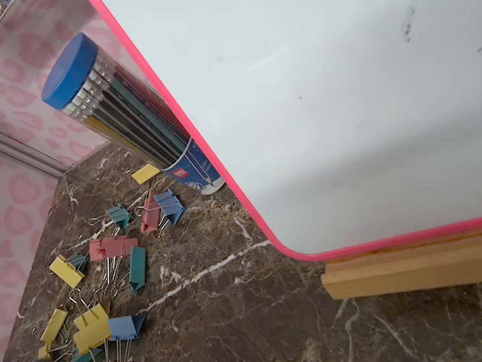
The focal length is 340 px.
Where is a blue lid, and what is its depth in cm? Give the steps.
Position in the image: (72, 66)
Edge pixels: (51, 105), (89, 39)
Span in the image = √((89 − 51)² + (105 − 39)²) = 76 px
Physical span ≈ 6.3 cm
Depth = focal length × physical span ÷ span in the image = 340 × 6.3 ÷ 76 = 28.2 cm
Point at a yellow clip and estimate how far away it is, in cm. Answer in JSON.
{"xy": [62, 268], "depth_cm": 53.9}
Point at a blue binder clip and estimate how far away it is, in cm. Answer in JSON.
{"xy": [171, 206], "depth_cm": 44.5}
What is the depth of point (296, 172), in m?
0.20
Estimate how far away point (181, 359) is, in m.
0.35
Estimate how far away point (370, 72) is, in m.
0.15
